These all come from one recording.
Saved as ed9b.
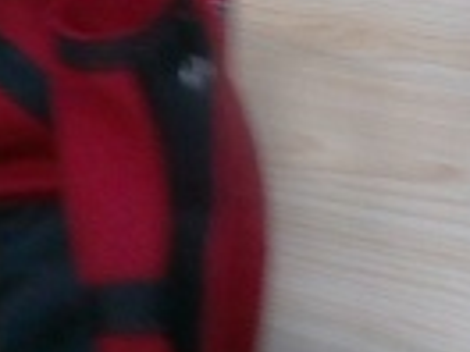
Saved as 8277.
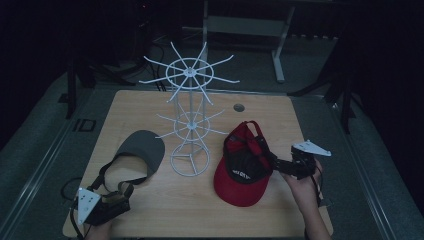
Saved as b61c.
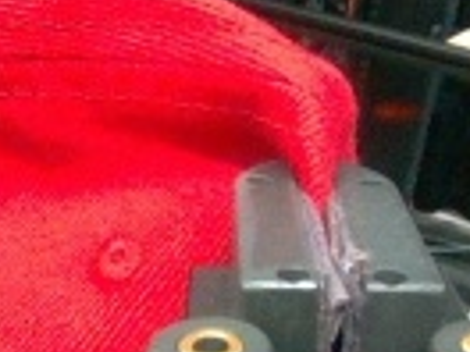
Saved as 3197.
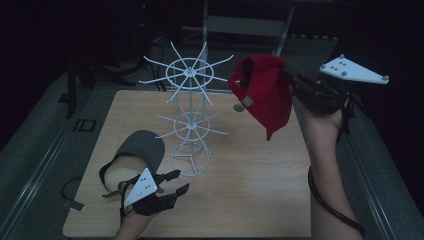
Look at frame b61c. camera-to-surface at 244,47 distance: 12.3 centimetres
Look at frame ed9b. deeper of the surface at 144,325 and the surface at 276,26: the surface at 276,26
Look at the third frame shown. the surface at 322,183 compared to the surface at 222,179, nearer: the surface at 322,183
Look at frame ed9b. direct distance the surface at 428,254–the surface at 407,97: 6.9 centimetres
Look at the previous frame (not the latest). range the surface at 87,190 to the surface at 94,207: 0.4 centimetres
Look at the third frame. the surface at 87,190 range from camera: 14.1 centimetres
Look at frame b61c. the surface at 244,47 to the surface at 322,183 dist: 2.6 centimetres
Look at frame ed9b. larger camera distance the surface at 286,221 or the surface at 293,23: the surface at 293,23
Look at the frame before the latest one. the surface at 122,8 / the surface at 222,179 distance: 3.5 centimetres
